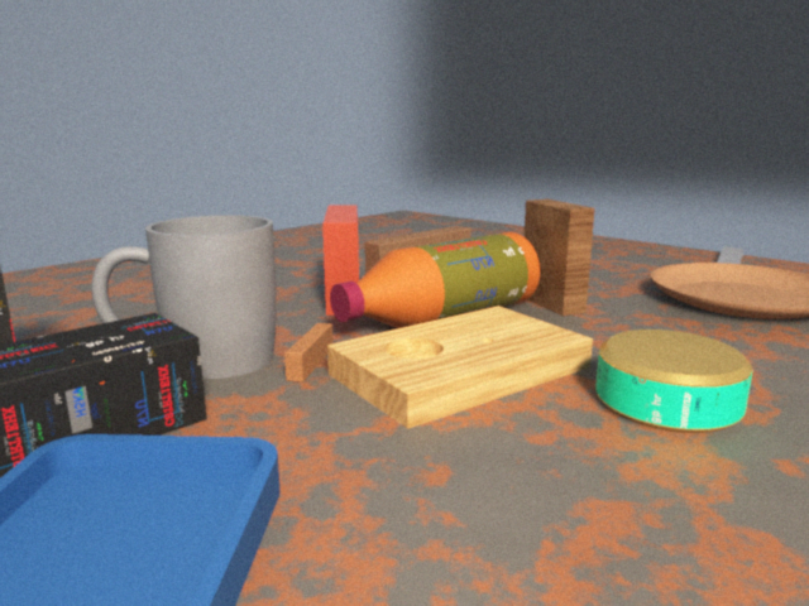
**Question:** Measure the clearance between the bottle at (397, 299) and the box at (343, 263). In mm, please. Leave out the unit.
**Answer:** 21

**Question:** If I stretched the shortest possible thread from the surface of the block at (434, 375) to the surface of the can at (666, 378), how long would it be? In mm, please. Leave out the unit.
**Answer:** 22

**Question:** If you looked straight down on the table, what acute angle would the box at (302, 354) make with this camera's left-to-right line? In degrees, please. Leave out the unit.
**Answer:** 78

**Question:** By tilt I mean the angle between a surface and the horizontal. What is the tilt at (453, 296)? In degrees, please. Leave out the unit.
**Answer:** 86

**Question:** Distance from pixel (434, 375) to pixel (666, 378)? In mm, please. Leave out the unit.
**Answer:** 130

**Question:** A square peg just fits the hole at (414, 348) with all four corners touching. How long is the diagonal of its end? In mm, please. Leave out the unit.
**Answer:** 39

